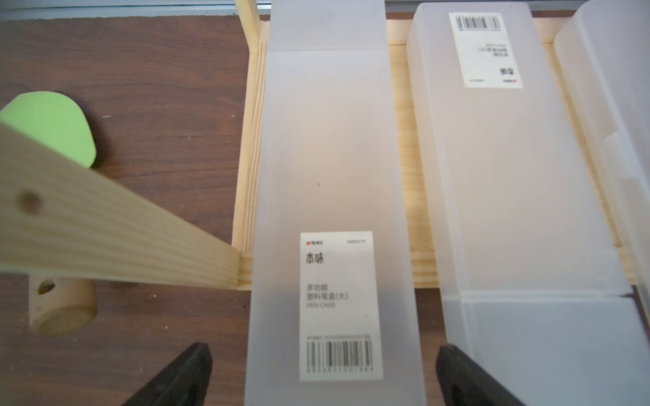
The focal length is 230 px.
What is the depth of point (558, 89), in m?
0.130
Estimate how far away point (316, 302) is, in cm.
9.3
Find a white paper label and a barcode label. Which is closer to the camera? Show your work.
White paper label: pixel (339, 310), depth ~ 9.2 cm
Barcode label: pixel (468, 21), depth ~ 14.0 cm
Comparison: 9.2 < 14.0
Closer: white paper label
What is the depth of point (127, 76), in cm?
19.2
